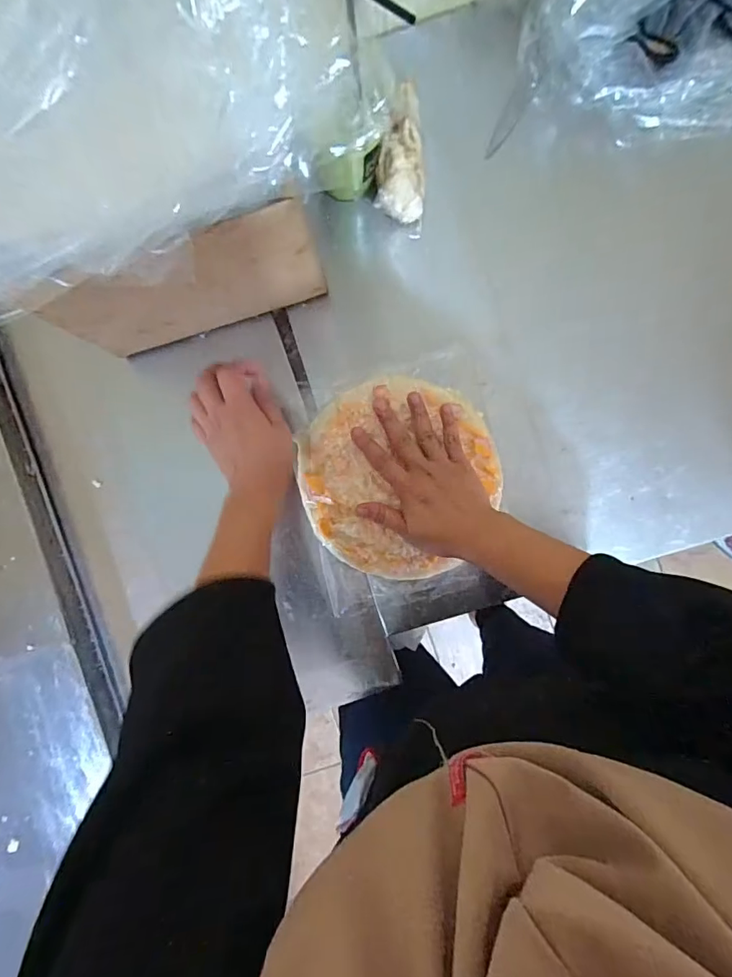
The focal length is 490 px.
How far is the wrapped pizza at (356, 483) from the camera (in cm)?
47.5
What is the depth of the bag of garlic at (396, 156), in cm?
47.4
